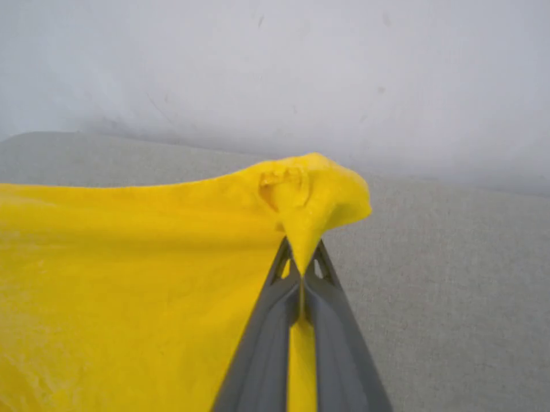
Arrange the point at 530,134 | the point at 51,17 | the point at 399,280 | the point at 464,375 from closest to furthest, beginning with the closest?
the point at 464,375, the point at 399,280, the point at 530,134, the point at 51,17

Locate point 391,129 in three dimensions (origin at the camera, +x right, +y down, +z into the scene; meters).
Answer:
(0.183, -0.120, 0.427)

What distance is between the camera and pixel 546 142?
14.26 inches

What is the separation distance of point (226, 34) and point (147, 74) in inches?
6.99

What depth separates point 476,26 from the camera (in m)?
0.273

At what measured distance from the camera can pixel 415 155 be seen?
45.7cm

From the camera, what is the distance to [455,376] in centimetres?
21.3

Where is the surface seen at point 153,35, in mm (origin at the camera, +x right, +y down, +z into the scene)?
(-170, -240, 405)

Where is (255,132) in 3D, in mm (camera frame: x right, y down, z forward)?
(-36, -135, 525)

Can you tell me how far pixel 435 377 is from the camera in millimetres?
214

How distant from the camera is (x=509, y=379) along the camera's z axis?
205mm

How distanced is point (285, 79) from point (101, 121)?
0.451 m

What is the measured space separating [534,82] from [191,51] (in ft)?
1.478

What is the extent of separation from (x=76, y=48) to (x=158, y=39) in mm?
167

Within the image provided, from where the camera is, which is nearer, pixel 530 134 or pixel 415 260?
pixel 415 260

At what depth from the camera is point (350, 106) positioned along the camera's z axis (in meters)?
0.411

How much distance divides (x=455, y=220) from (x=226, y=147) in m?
0.444

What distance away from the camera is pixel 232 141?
0.571 meters

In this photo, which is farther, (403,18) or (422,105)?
(422,105)

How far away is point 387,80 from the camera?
0.359 m

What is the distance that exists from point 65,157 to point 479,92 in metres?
0.603

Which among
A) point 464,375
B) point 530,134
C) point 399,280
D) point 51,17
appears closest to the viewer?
point 464,375
